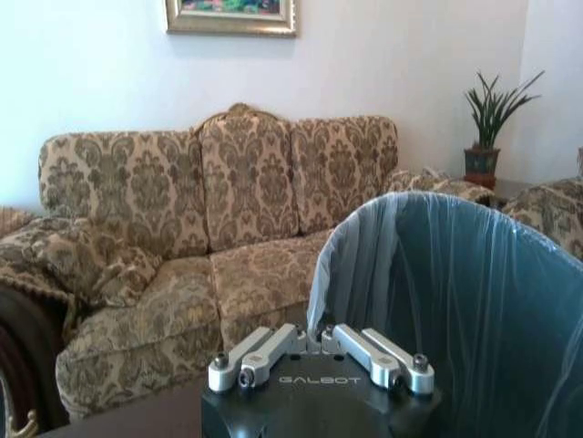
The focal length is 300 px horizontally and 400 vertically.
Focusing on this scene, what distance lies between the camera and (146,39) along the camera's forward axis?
67.38 inches

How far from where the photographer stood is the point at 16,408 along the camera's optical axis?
38.07 inches

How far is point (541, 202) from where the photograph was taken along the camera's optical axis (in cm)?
133.8

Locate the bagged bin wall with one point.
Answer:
[455, 301]

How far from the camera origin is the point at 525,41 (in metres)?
2.616

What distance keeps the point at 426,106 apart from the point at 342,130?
0.981m

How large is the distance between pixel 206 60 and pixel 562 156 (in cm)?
291.1

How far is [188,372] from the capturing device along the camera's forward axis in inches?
42.58

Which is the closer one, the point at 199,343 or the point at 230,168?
the point at 199,343

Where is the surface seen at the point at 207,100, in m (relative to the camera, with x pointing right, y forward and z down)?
(-0.554, 1.867, -0.559)

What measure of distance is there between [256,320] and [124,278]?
0.553m

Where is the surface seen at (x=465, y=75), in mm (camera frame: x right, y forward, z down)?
(1439, 2496, -911)

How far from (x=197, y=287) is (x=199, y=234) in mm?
413

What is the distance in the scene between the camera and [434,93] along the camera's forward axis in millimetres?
2422

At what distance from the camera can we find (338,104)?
216.3 cm

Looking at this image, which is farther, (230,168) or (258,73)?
(258,73)

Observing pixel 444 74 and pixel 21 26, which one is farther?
pixel 444 74

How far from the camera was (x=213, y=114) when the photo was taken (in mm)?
1889
